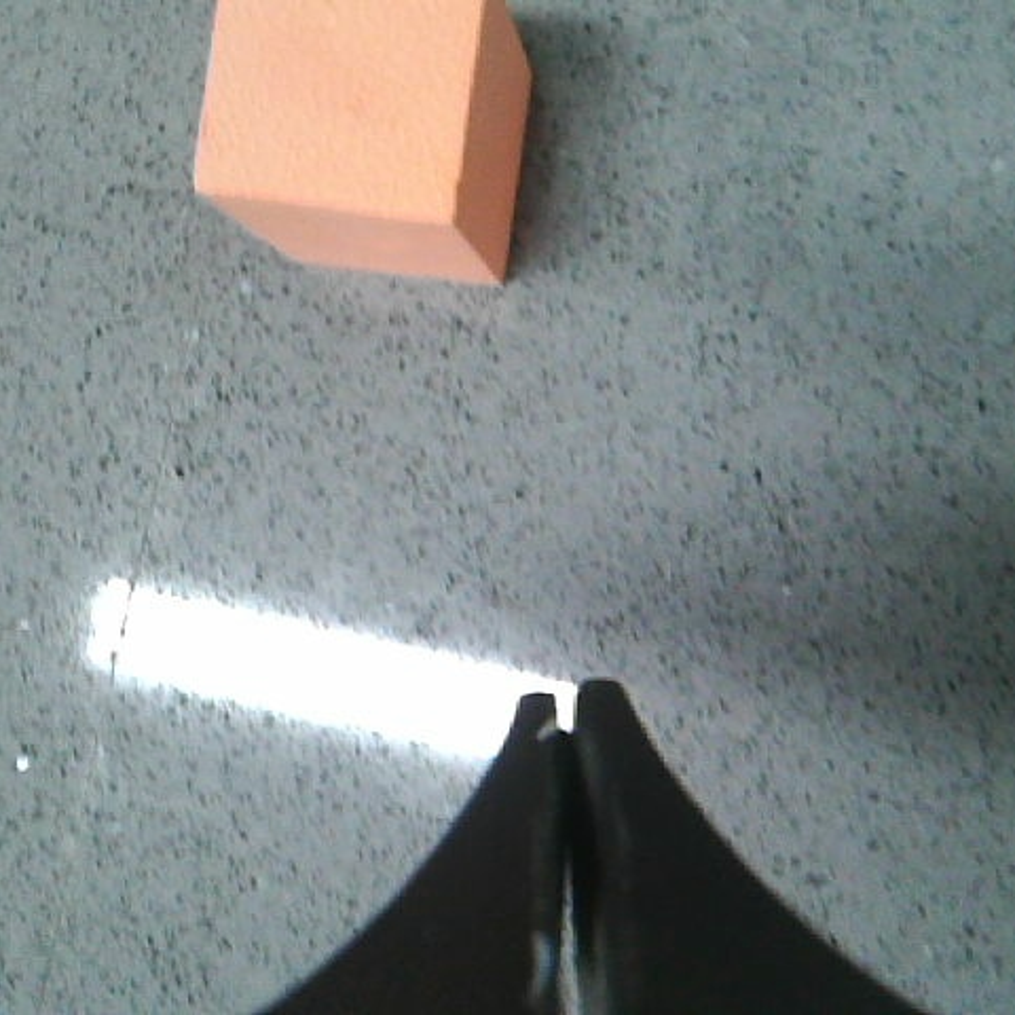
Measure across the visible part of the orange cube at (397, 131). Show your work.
Actual span ≈ 7.8 cm
Edge pixels: (203, 110), (520, 145)
Apparent span = √((520 − 203)² + (145 − 110)²) = 319 px
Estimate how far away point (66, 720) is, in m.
0.294
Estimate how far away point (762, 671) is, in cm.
27.4
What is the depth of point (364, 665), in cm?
28.6
